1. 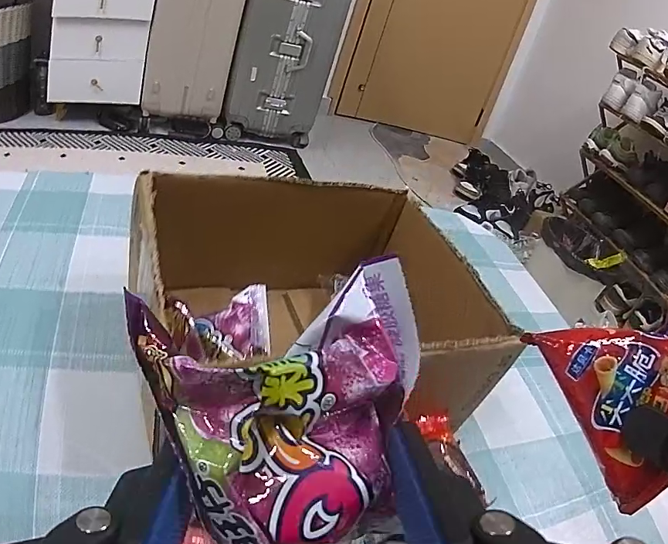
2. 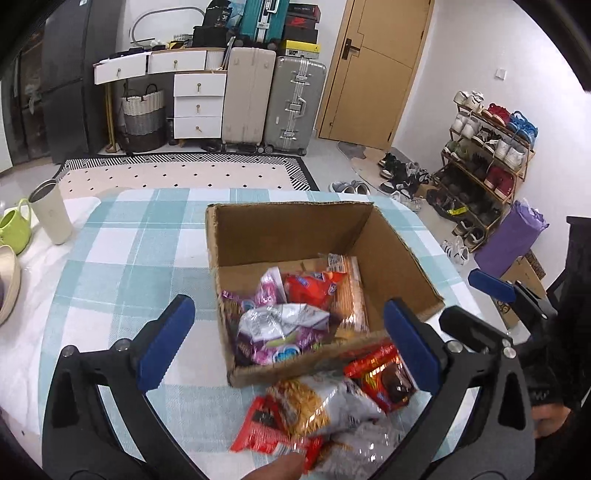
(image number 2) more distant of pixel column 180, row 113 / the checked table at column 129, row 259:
Pixel column 180, row 113.
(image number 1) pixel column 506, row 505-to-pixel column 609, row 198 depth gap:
175.5 centimeters.
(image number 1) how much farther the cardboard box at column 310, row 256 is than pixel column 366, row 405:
34.3 centimeters.
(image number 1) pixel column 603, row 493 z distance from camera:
38.7 centimeters.
